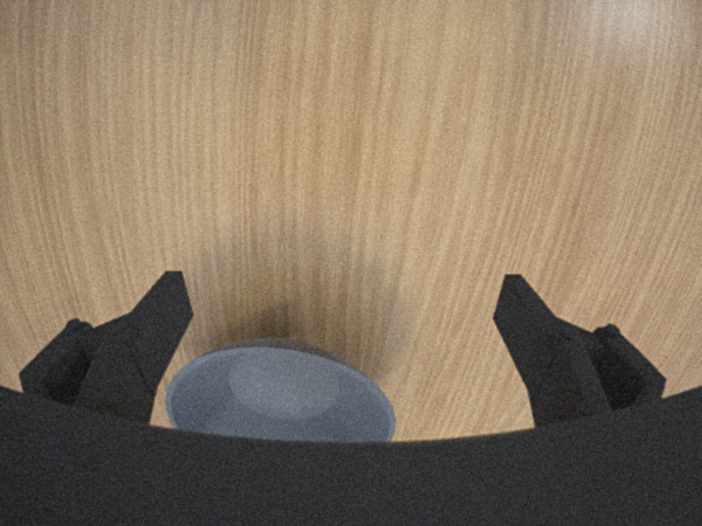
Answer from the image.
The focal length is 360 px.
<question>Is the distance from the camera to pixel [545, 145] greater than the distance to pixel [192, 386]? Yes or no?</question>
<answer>No.</answer>
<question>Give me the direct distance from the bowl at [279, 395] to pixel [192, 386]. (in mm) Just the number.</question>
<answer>52</answer>
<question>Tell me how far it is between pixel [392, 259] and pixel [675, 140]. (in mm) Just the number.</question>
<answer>176</answer>
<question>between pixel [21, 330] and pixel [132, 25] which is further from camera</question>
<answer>pixel [21, 330]</answer>
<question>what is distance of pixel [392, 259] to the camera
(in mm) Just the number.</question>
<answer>164</answer>
